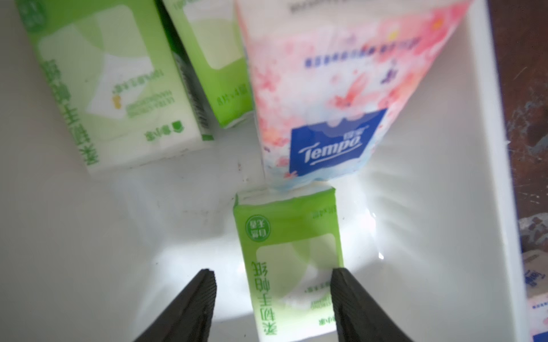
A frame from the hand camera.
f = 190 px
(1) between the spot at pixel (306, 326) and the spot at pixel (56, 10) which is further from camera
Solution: the spot at pixel (306, 326)
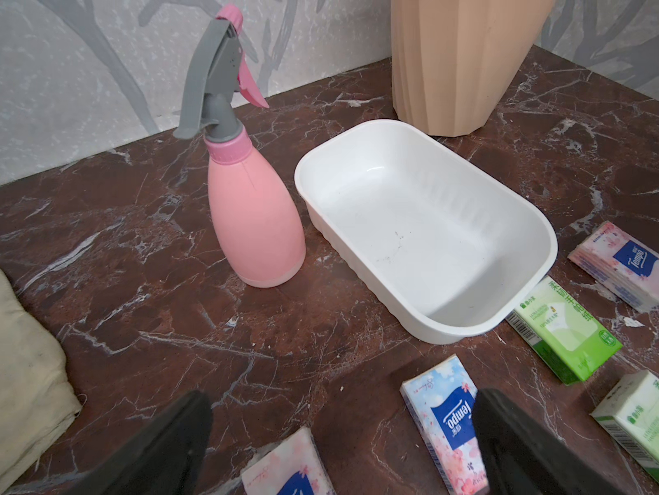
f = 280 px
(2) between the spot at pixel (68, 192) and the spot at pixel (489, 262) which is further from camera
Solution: the spot at pixel (68, 192)
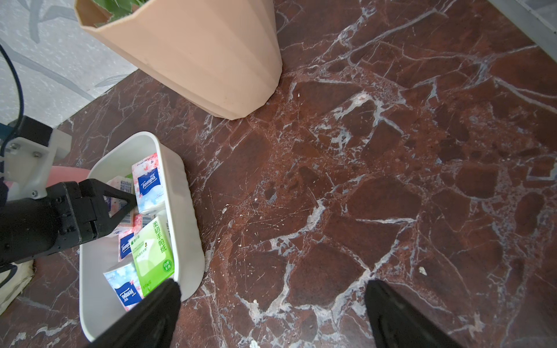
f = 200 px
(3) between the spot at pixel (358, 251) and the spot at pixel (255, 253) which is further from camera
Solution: the spot at pixel (255, 253)
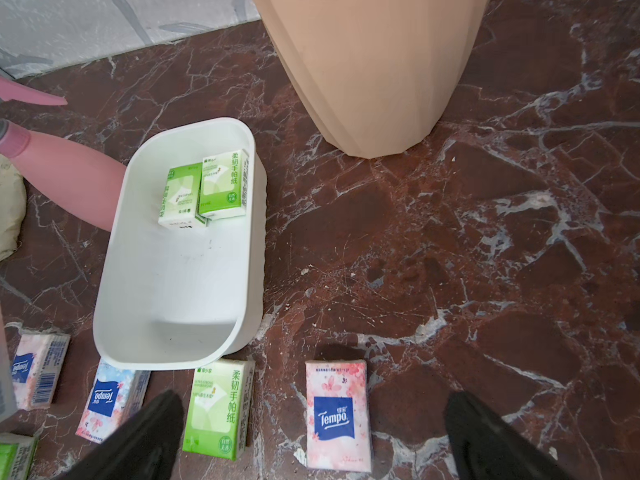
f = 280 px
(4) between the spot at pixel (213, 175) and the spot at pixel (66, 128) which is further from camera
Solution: the spot at pixel (66, 128)
